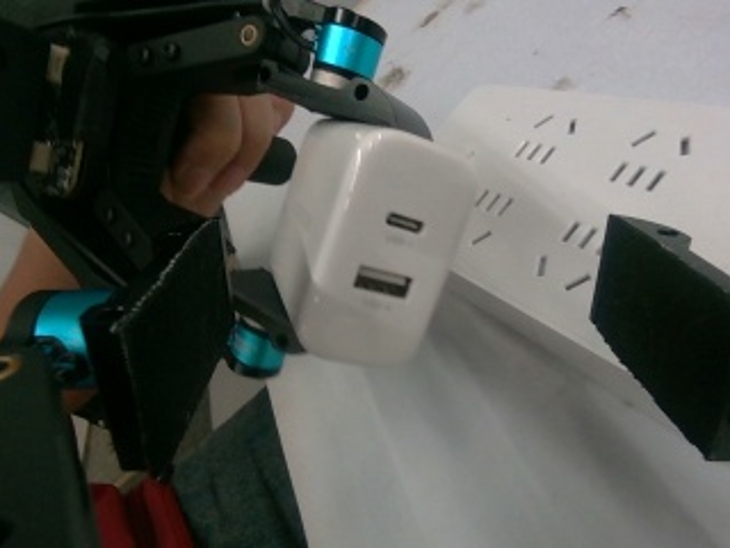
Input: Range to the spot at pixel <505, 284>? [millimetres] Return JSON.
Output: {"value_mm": 161}
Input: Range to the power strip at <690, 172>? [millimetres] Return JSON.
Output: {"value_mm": 142}
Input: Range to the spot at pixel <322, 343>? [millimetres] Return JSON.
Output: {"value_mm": 103}
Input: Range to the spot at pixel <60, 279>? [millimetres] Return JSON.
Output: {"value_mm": 263}
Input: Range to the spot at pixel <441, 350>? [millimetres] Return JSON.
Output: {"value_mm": 199}
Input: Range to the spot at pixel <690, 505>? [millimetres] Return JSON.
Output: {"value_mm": 124}
